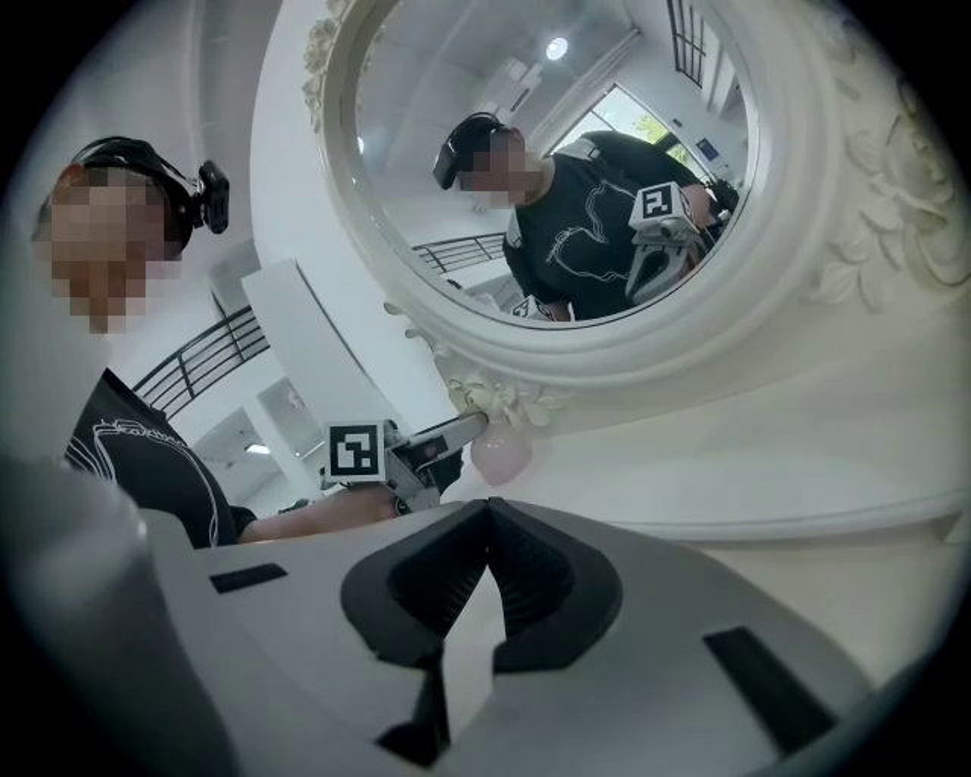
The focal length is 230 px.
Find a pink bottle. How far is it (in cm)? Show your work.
Pixel: (501, 451)
Edge pixels: (480, 472), (520, 433)
Size in pixels = √((520 − 480)² + (472 − 433)²) = 56 px
Actual size ≈ 7.8 cm
Distance from the camera = focal length × actual size / size in pixels = 230 × 7.8 / 56 = 32.0 cm
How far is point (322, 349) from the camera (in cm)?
76.9
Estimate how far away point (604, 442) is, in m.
0.233
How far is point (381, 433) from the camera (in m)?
0.222
